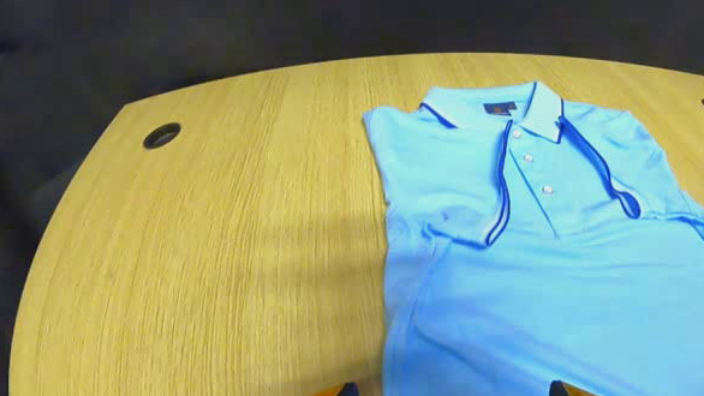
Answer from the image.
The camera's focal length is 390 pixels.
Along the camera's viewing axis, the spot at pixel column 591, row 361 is 19.7 cm out.
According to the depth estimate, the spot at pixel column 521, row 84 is 44.4 cm from the camera.
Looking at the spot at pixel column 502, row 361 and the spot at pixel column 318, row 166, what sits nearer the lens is the spot at pixel column 502, row 361.
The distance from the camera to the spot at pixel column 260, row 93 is 52.0 cm.
